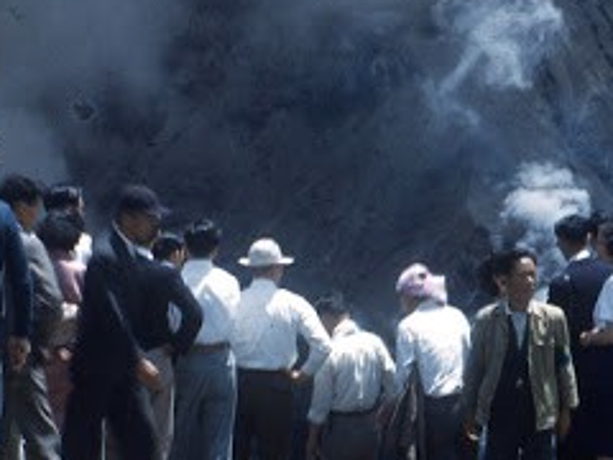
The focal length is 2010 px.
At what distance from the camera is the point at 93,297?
467 inches

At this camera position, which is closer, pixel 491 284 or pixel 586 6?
pixel 491 284

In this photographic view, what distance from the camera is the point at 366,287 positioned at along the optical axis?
28.7 metres

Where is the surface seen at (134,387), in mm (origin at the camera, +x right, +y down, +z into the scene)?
(-1024, 932, 11911)

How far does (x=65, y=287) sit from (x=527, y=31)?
2232 cm

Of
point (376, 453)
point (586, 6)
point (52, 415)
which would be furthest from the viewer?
point (586, 6)

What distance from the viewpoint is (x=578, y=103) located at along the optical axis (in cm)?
3298

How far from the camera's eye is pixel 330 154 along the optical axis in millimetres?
31867

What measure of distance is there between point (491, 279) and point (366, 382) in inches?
47.2

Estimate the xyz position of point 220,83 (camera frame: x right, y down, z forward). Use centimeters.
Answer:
(-143, -245, 3337)

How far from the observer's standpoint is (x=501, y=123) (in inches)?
1237

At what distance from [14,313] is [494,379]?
3.84 meters

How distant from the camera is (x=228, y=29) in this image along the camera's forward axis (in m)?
34.0

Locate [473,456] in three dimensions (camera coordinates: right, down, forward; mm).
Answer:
(1112, 1502, 13356)

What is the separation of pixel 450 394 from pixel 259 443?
1406 millimetres

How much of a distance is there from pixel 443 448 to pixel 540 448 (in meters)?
1.06

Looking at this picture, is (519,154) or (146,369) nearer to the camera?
(146,369)

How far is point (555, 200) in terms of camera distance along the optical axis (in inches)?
1162

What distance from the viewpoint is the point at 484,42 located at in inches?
1305

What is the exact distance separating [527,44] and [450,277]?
6.42m

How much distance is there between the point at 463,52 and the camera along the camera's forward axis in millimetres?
32832

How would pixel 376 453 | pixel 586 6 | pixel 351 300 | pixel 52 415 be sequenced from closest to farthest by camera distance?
1. pixel 52 415
2. pixel 376 453
3. pixel 351 300
4. pixel 586 6

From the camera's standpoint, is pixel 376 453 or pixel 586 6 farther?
pixel 586 6
